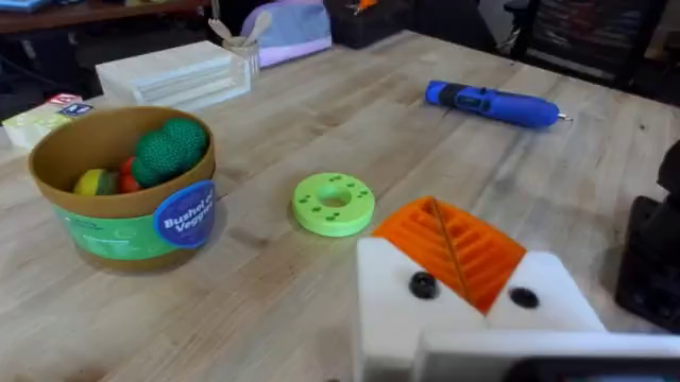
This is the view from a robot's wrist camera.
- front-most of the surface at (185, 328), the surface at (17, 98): The surface at (185, 328)
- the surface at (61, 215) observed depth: 30.9 cm
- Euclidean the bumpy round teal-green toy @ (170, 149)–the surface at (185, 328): 14.9 cm
